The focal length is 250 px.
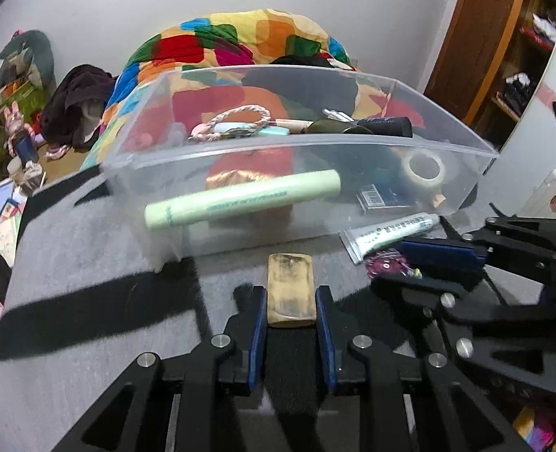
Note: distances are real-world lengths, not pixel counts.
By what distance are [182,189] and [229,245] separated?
1.98 inches

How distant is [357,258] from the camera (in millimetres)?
149

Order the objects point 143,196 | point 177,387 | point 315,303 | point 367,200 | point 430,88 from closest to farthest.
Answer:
1. point 177,387
2. point 143,196
3. point 315,303
4. point 367,200
5. point 430,88

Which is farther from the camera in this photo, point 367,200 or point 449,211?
point 449,211

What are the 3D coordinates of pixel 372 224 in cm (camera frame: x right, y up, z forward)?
(6.4, 0.1, 16.3)

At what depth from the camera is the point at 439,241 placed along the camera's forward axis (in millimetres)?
129

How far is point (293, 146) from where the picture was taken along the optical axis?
0.328 ft

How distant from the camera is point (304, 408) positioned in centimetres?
9.1

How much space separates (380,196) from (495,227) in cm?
8.4

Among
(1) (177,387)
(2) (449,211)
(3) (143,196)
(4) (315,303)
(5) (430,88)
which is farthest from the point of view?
(5) (430,88)

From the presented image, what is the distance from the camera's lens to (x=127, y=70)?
20.44 inches

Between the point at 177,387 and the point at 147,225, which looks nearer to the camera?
the point at 177,387

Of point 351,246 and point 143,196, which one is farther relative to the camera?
point 351,246

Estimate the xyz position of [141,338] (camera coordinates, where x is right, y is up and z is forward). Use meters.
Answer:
(-0.073, -0.058, 0.107)

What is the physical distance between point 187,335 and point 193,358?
4.9cm

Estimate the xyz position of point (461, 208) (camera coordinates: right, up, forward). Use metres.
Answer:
(0.182, 0.019, 0.198)

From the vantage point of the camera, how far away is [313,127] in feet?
0.637

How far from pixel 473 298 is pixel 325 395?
8.3cm

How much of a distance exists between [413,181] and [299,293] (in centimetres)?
9.8

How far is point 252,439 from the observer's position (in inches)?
3.13

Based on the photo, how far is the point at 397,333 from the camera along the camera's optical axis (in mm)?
116

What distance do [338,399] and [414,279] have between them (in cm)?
7.3

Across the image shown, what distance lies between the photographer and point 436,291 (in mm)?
102
